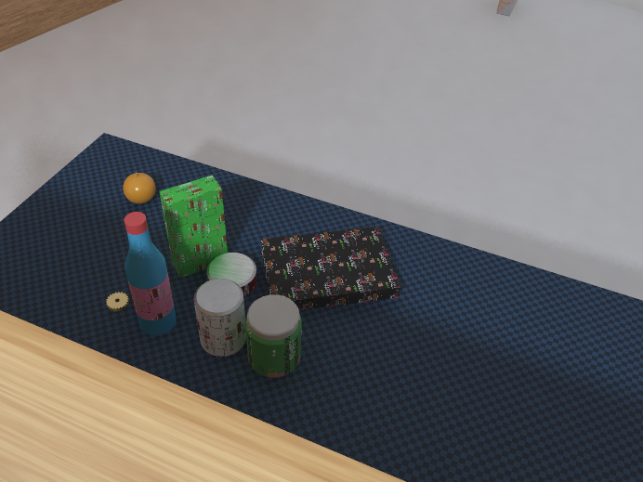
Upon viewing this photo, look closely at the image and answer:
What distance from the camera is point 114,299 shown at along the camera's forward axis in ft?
3.541

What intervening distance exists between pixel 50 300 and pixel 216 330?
325mm

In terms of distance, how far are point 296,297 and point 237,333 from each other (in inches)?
5.12

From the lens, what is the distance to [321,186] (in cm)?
262.0

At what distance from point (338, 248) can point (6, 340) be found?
0.747 metres

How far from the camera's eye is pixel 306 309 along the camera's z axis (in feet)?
3.580

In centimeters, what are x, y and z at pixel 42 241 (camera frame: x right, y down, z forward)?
(-51.5, 0.2, 117.9)

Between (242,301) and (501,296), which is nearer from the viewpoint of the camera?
(242,301)

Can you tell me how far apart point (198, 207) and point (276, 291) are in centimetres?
19.0

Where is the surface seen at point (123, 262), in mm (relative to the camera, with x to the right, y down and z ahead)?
(-356, 38, 1151)

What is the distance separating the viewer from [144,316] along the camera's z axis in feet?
3.303

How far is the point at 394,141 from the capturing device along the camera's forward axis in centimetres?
285.7

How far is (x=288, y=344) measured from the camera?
0.938 meters

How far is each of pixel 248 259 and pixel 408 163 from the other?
1739mm

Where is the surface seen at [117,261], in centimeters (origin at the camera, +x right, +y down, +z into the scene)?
(-36.7, 3.7, 115.2)

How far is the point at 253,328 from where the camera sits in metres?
0.925

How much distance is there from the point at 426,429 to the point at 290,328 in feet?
0.814

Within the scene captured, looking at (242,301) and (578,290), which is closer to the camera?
(242,301)

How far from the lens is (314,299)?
3.535ft

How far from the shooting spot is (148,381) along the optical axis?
17.31 inches
